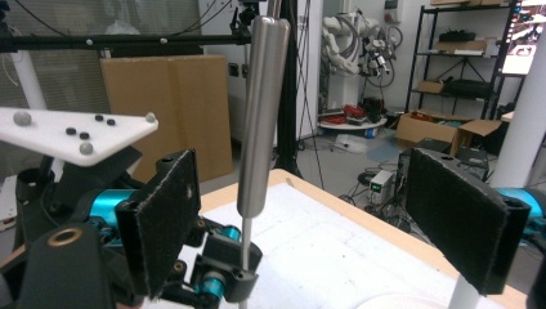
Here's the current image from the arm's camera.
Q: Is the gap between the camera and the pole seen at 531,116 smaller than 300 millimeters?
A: yes
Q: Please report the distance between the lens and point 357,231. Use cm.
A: It's roughly 54.5 centimeters from the lens.
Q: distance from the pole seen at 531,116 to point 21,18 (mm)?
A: 2700 millimeters or so.
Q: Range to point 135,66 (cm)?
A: 165.9 centimeters or so.
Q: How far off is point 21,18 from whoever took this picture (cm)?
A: Estimated at 189.8 centimeters.
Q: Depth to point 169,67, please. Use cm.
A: 175.1 centimeters, roughly.
